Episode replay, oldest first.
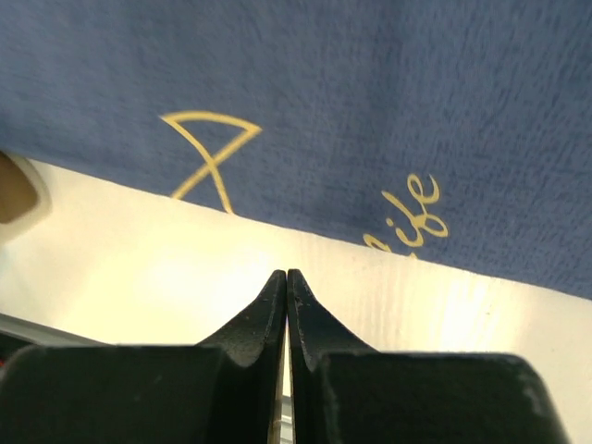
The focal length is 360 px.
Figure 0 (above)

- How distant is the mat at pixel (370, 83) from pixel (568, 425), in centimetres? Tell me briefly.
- Roughly 23 cm in a straight line.
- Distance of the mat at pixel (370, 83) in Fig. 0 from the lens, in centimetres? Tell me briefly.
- Somewhere near 14 cm.
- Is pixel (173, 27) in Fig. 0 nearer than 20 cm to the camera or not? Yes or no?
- Yes.
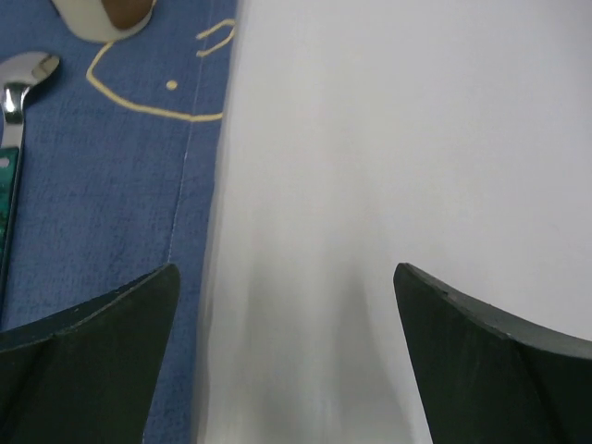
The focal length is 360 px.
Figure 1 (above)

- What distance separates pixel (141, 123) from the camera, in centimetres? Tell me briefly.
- That's 23 cm.
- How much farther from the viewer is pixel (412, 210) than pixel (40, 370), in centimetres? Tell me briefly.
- It's 15 cm deeper.
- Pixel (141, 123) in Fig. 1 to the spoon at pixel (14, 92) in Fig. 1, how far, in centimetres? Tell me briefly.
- About 8 cm, straight-line.
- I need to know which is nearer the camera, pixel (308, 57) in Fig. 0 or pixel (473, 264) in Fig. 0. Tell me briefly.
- Pixel (308, 57) in Fig. 0.
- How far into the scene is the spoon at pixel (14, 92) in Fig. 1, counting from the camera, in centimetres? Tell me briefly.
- Approximately 23 cm.
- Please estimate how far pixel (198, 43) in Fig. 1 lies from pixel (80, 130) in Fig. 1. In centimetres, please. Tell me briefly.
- I'd say 10 cm.
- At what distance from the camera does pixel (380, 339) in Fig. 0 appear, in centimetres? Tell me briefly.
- I'd say 22 cm.
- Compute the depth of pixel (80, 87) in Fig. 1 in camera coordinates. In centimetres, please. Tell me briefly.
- I'd say 24 cm.
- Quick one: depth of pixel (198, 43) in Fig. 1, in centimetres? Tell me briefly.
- Its depth is about 26 cm.
